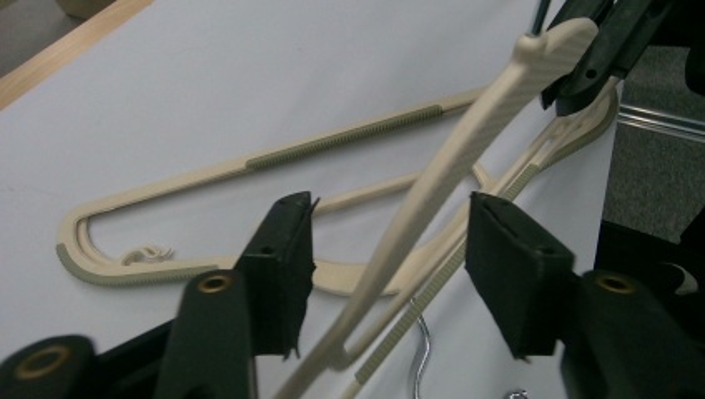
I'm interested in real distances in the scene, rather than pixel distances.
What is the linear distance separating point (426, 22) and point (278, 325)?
353 mm

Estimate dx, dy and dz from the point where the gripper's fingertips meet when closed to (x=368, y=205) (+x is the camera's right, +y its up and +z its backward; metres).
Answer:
(0.001, 0.004, -0.131)

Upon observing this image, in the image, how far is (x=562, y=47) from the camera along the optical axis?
12.0 cm

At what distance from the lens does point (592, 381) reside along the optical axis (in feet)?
0.199

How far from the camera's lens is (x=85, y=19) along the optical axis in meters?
1.602

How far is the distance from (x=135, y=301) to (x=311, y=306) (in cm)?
11.0

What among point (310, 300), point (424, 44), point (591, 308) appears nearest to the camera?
point (591, 308)

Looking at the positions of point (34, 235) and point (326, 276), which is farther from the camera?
point (34, 235)

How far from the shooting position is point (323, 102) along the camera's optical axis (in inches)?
11.98

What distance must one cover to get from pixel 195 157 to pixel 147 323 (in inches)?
5.03

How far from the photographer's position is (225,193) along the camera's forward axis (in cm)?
26.0

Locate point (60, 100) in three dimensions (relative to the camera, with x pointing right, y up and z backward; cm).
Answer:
(-27.6, 9.4, -33.7)

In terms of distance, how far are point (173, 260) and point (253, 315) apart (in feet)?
0.594

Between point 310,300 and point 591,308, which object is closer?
point 591,308

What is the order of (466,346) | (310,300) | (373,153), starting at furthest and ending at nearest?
(373,153) → (310,300) → (466,346)

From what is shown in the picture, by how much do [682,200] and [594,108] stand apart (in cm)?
94.1

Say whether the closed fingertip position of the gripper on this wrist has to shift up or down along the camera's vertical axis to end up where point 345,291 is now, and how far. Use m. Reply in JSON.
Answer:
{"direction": "down", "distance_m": 0.046}

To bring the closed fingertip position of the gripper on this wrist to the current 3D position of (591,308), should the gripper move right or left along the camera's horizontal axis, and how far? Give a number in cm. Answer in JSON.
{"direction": "right", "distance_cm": 3.3}

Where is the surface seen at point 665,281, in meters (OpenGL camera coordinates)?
(0.281, -0.074, -0.321)

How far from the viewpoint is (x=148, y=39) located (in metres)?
0.382

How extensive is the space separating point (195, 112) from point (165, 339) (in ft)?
0.921

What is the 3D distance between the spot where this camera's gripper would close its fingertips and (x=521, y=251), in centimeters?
4.6

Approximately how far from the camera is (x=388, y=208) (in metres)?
0.241

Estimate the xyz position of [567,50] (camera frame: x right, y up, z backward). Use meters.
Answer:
(0.070, 0.049, -0.117)

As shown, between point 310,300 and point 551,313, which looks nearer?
point 551,313

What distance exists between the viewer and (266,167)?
270 mm

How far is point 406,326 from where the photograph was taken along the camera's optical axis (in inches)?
7.78
